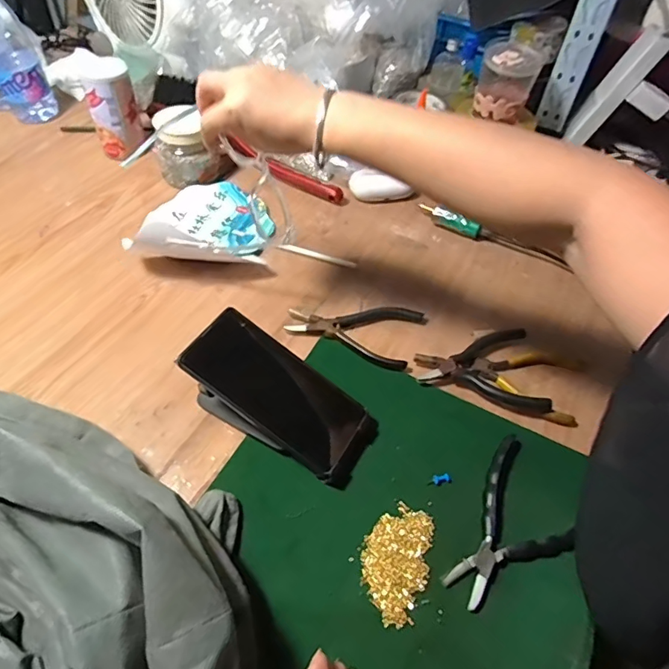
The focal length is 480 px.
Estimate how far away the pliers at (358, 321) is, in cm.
52.7
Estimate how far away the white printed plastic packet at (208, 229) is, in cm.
62.6
